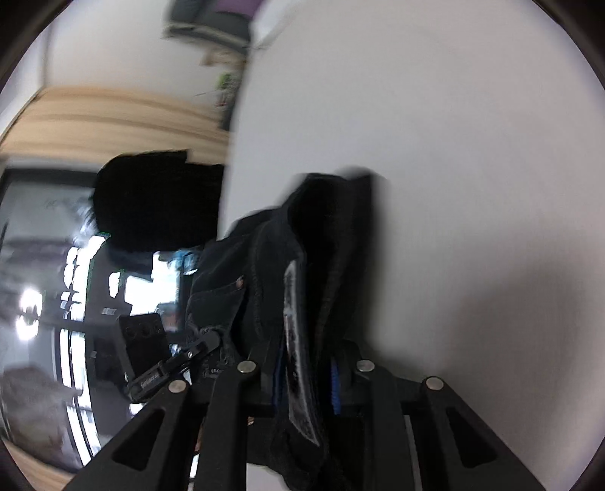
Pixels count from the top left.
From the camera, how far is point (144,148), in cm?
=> approximately 110.0 cm
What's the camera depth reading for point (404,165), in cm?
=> approximately 13.1 cm
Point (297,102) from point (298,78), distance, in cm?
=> approximately 6.8 cm
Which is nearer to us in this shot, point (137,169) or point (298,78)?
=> point (298,78)
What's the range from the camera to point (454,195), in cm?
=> approximately 10.2 cm
